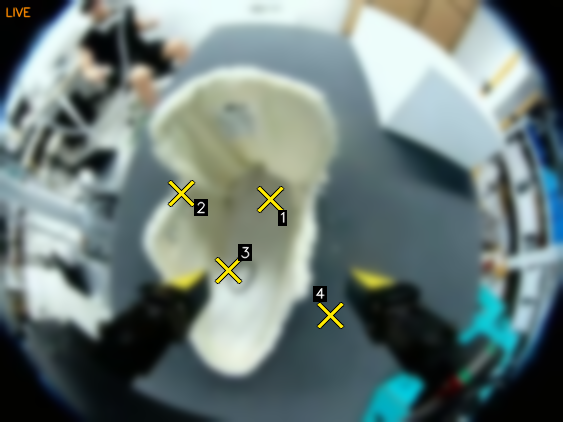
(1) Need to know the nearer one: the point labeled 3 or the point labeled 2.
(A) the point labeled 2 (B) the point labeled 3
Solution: (A)
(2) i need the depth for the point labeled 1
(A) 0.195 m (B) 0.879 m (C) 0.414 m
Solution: (A)
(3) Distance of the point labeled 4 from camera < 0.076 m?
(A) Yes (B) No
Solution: (B)
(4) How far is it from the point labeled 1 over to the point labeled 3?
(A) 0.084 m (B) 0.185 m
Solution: (A)
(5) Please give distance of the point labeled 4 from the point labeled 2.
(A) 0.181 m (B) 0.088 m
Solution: (A)
